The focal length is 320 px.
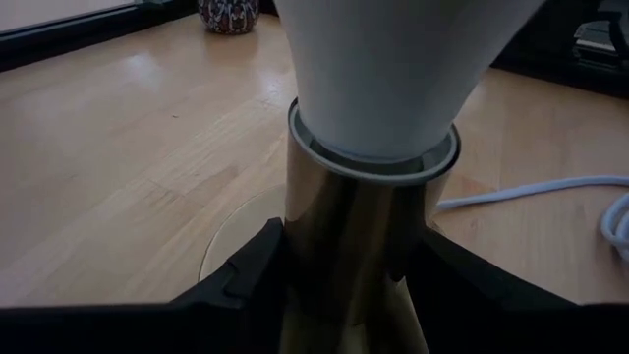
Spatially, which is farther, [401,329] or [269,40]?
[269,40]

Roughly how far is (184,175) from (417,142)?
13.8 cm

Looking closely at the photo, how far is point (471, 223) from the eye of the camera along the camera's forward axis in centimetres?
15.4

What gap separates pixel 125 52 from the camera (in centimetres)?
27.7

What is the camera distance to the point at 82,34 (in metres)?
0.29

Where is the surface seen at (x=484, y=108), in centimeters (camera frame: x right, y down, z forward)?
(13.0, -5.5, 24.5)

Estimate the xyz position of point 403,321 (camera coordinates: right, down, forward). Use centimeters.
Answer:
(2.9, 4.8, 10.7)

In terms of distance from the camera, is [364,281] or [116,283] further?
[116,283]

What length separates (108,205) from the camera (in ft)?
0.48

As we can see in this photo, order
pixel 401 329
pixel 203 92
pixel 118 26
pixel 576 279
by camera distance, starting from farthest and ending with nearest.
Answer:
1. pixel 118 26
2. pixel 203 92
3. pixel 576 279
4. pixel 401 329

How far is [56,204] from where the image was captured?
0.15m

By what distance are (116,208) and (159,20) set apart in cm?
28.3

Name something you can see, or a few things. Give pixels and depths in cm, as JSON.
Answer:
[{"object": "brass socket", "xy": [344, 236], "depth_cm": 7.5}]

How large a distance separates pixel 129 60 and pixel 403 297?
11.11 inches

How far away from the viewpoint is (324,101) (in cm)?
6.0

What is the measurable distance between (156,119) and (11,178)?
3.07 inches

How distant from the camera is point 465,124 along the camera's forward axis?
0.23 meters

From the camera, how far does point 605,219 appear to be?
15.7 centimetres
